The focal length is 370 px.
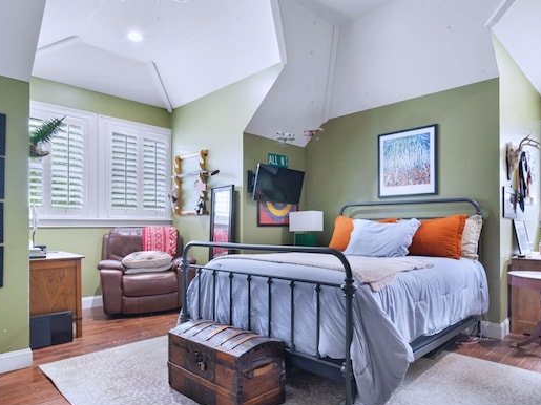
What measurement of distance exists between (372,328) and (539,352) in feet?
6.61

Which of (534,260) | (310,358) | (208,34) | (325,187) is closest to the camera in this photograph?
(310,358)

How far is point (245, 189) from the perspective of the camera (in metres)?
4.32

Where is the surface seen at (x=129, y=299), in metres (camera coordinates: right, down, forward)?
(-1.54, 1.07, 4.15)

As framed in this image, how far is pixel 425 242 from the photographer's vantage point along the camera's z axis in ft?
10.7

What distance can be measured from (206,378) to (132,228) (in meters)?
3.24

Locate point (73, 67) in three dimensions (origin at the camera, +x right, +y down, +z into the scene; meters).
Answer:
(-2.28, -1.57, 4.45)

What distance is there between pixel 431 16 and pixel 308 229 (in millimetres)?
2499

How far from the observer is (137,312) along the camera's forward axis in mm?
4187

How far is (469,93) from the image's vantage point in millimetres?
3485

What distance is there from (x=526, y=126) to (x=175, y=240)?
4509mm

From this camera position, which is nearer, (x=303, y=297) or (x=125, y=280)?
(x=303, y=297)

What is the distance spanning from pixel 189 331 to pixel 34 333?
5.78 ft

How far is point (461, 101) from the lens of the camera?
3.54 m

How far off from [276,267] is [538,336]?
92.5 inches

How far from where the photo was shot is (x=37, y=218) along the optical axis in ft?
13.1

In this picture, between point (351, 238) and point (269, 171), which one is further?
point (269, 171)

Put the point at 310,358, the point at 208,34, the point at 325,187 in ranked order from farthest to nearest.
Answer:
the point at 325,187 > the point at 208,34 > the point at 310,358

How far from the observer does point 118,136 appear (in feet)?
16.4

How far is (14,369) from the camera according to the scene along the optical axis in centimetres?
277

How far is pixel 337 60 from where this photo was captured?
415 centimetres

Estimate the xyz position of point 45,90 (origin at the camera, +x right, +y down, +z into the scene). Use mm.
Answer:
(-2626, -1311, 4516)

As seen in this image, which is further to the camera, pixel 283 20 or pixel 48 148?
pixel 48 148
